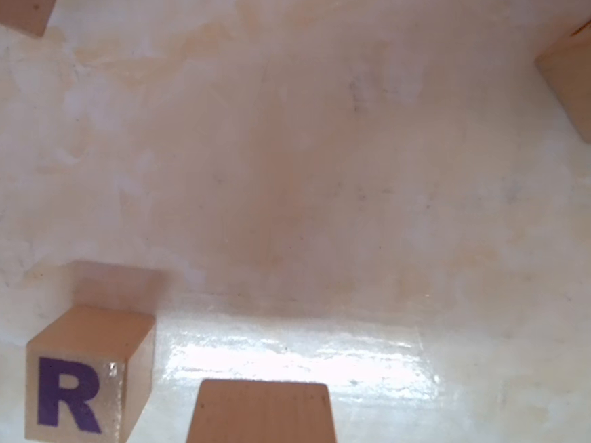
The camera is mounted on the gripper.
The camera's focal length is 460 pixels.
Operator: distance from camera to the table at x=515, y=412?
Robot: 0.160 metres or so.
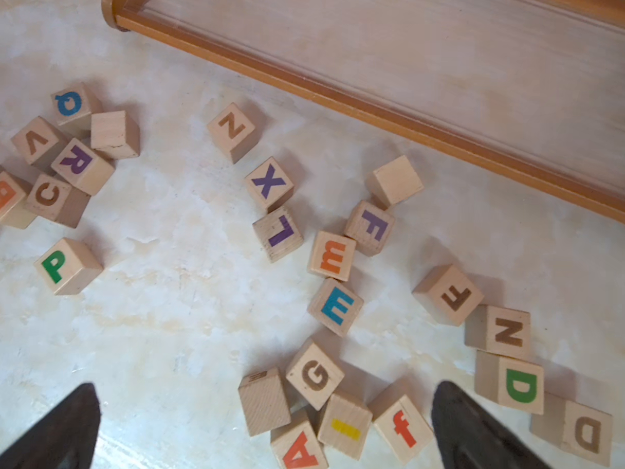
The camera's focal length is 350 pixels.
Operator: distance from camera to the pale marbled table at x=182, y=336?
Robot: 0.268 metres or so.
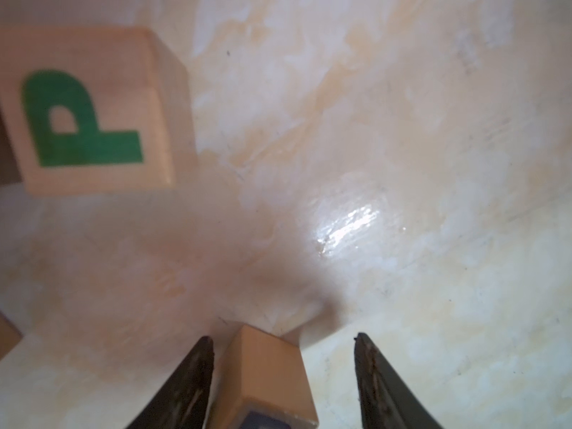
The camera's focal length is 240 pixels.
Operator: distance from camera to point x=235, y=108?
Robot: 0.075 metres or so.
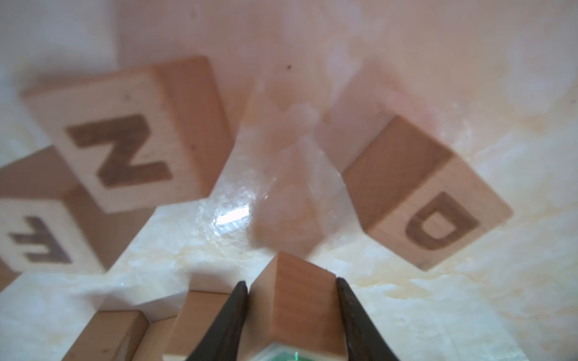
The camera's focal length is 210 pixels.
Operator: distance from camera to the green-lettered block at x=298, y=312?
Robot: 0.074 metres or so.
